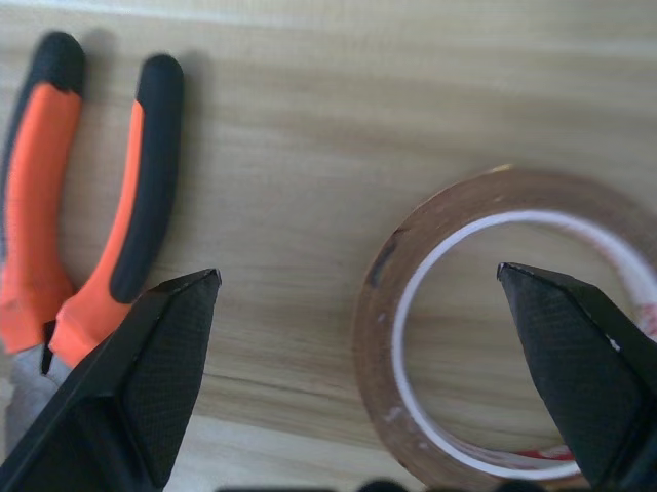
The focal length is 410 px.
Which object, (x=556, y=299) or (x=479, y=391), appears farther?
(x=479, y=391)

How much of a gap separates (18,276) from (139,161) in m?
0.054

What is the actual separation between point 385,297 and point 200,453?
8.6 cm

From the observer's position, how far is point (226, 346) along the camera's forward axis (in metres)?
0.140

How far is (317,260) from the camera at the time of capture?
137 mm

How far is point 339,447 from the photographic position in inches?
5.41

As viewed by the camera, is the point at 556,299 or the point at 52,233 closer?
the point at 556,299

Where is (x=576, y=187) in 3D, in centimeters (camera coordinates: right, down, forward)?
(8.2, -1.9, 13.0)

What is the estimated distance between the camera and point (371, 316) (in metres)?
0.134

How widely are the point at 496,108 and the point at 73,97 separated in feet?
0.476

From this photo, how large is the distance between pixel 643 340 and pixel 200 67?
5.70 inches

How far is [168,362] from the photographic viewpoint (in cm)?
7.4

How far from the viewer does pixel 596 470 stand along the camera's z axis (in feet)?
0.224

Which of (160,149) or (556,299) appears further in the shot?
(160,149)

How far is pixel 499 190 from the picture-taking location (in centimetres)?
13.2

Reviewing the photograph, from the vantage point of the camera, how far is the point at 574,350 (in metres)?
0.074

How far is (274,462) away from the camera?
14.1cm

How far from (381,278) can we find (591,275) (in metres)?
0.067

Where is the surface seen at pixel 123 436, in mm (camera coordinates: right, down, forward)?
(-31, 30, 62)

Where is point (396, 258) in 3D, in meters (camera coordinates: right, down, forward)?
(0.024, 0.004, 0.133)

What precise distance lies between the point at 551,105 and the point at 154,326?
136mm
